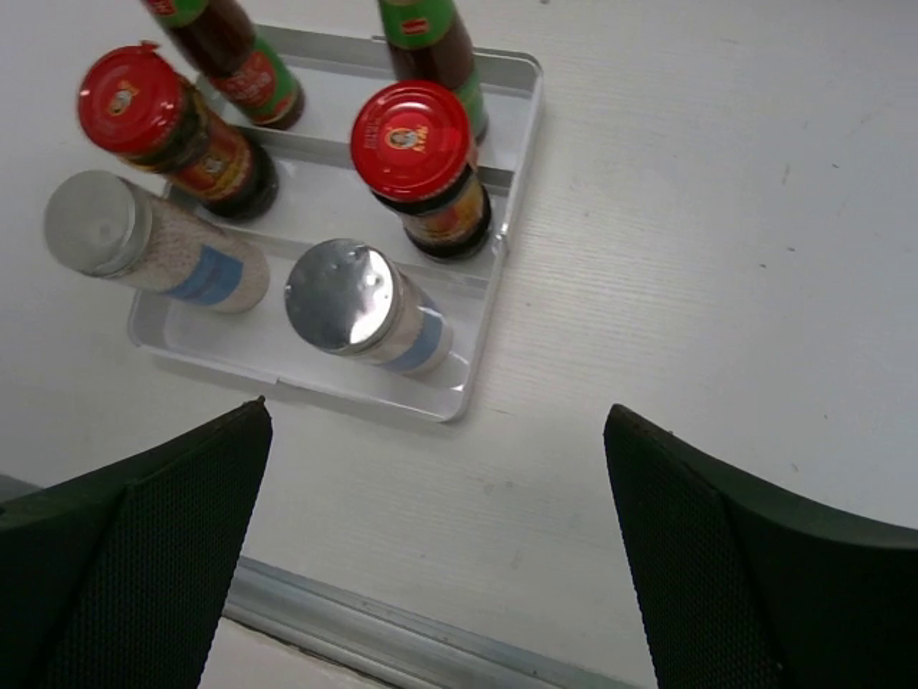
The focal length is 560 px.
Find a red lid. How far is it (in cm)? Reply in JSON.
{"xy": [412, 132], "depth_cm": 29.6}
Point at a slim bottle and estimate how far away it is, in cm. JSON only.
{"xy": [215, 35], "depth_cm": 35.2}
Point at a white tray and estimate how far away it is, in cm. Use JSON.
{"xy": [323, 201], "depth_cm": 44.8}
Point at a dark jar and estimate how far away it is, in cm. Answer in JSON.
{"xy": [141, 114], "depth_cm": 32.4}
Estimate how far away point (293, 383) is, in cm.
43.1
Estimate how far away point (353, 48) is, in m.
0.431
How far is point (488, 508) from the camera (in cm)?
40.4
